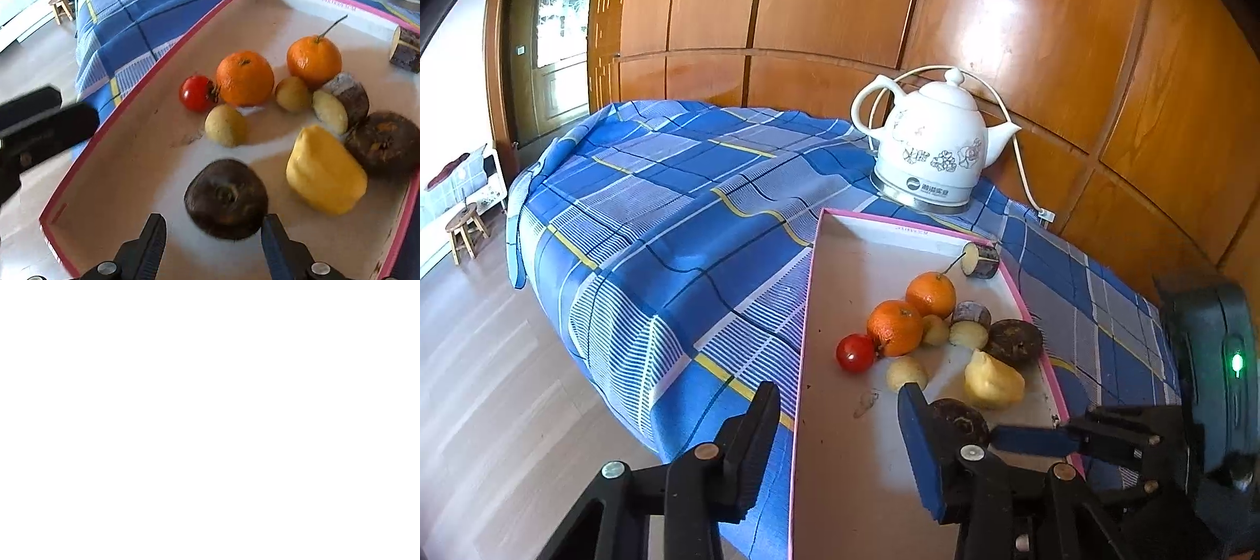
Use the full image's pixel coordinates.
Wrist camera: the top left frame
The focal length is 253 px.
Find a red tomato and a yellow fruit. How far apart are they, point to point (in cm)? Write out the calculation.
Red tomato: pixel (196, 93), depth ≈ 16.6 cm
Yellow fruit: pixel (325, 176), depth ≈ 11.4 cm
Gap across the image ≈ 8.3 cm
Depth gap = 16.6 − 11.4 = 5.2 cm
Straight-line distance = √(gap across the image² + depth gap²) = √(8.3² + 5.2²) = 9.8 cm
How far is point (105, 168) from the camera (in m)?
0.171
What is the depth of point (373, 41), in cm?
18.4
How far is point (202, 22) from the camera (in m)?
0.194
